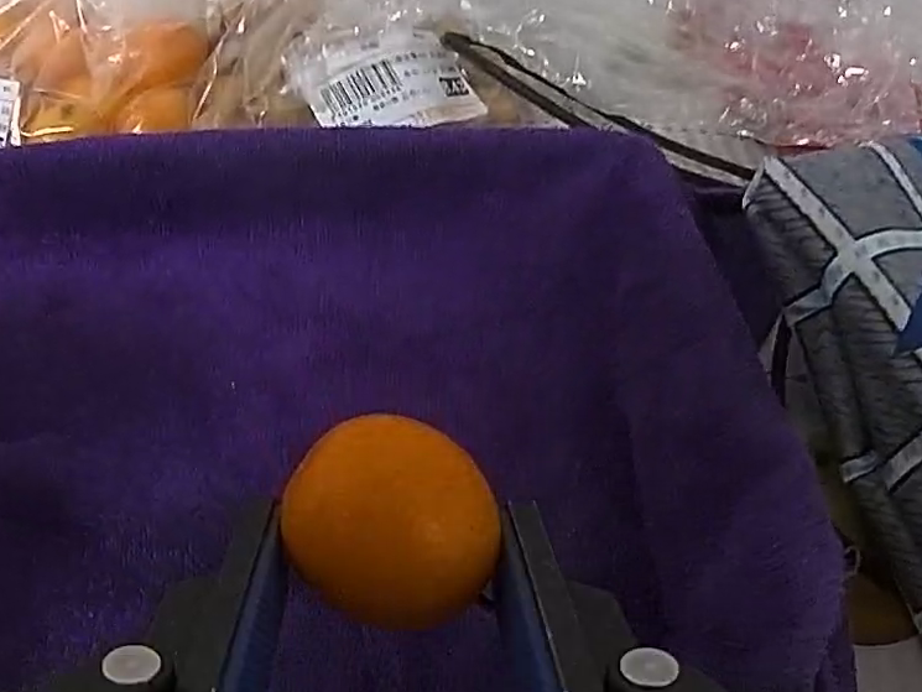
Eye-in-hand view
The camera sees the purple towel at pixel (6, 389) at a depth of 19.0 centimetres.
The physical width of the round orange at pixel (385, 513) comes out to 3.3 centimetres.
